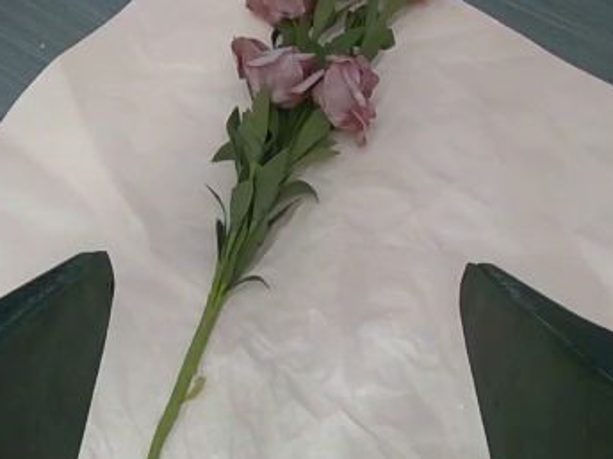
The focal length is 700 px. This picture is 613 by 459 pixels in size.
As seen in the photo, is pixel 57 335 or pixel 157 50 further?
pixel 157 50

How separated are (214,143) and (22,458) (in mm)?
335

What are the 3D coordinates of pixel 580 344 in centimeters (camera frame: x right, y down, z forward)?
(3.8, 1.6, 9.9)

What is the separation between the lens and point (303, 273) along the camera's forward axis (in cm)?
39.7

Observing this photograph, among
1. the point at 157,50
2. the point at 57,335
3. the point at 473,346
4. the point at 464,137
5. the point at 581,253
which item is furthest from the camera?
the point at 157,50

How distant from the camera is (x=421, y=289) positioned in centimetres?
39.2

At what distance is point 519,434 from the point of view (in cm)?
11.5

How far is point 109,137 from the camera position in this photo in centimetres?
43.1

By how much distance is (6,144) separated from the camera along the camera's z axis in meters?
0.432

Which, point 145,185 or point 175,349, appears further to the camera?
point 145,185

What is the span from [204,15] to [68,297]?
1.235 feet

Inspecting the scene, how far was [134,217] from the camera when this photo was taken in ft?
1.349

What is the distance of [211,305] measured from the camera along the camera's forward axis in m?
0.383

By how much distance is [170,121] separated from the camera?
1.427 ft

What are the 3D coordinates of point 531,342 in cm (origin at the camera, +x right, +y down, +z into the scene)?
(3.5, 1.7, 10.8)

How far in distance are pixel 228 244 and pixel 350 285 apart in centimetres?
7.1

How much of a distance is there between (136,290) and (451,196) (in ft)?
0.624

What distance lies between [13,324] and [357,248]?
308mm

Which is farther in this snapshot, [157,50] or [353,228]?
[157,50]

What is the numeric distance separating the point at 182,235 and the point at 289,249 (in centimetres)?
6.3

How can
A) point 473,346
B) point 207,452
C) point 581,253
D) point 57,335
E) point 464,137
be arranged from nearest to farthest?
point 57,335 < point 473,346 < point 207,452 < point 581,253 < point 464,137

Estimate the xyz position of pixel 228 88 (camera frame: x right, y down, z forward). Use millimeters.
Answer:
(-50, -91, 443)

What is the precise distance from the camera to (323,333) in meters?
0.384
